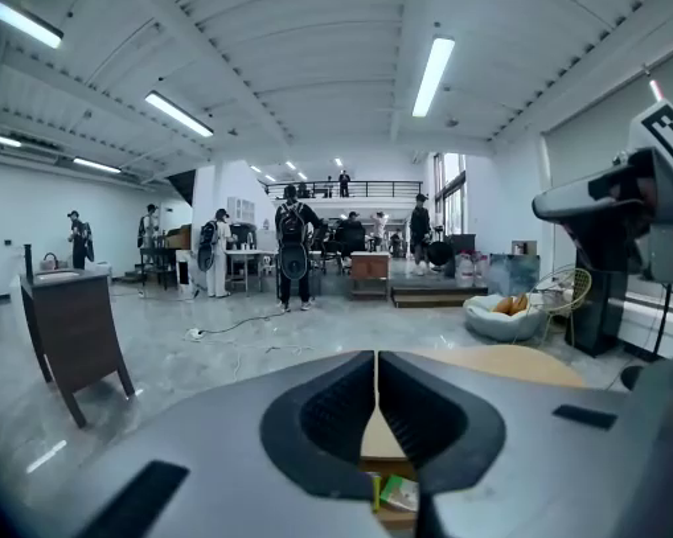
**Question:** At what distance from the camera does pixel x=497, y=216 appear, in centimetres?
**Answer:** Depth: 280.4 centimetres.

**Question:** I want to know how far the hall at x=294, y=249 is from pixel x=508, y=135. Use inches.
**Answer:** I get 149.0 inches.

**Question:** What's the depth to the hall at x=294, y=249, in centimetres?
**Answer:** About 265.6 centimetres from the camera.

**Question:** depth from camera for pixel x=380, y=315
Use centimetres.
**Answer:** About 253.7 centimetres.

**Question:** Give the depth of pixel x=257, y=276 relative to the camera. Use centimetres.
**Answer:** About 386.8 centimetres from the camera.

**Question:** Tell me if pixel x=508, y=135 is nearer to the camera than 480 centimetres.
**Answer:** Yes

